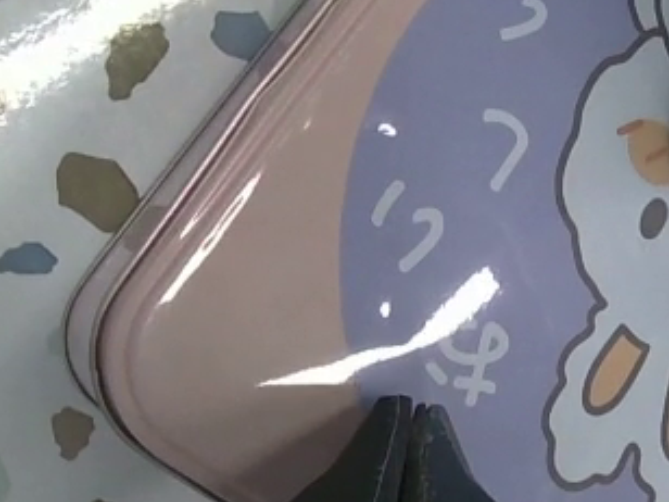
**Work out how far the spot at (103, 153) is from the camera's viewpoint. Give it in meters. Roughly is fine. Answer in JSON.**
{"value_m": 0.19}

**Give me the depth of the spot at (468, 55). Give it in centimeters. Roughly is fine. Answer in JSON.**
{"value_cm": 16}

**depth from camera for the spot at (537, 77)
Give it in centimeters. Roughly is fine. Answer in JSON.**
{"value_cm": 16}

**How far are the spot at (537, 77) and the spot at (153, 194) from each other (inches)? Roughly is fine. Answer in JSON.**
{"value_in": 3}

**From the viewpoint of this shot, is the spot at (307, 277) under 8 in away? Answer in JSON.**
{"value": true}

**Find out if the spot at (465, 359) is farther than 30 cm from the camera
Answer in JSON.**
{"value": false}

